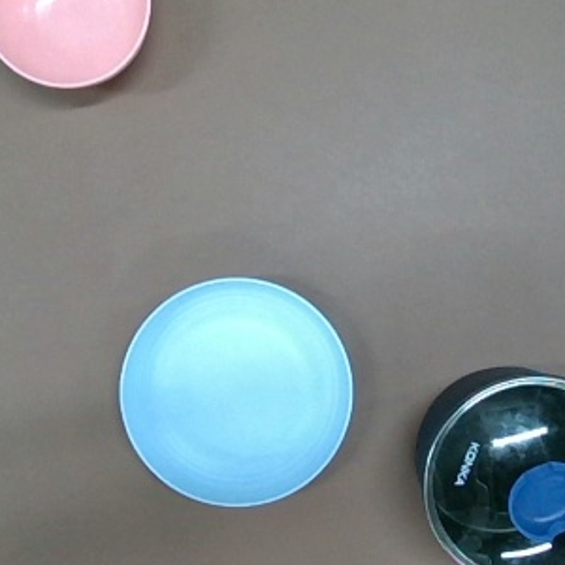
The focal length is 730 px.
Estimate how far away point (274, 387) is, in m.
0.643
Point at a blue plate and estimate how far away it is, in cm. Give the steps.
Pixel: (238, 375)
Opposite edges: (121, 392), (351, 392)
Apparent size = 351 - 121 = 230 px
Real size ≈ 19.8 cm
Distance = focal length * real size / apparent size = 730 * 19.8 / 230 = 62.8 cm
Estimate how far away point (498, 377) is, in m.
0.596
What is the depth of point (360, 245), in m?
0.633
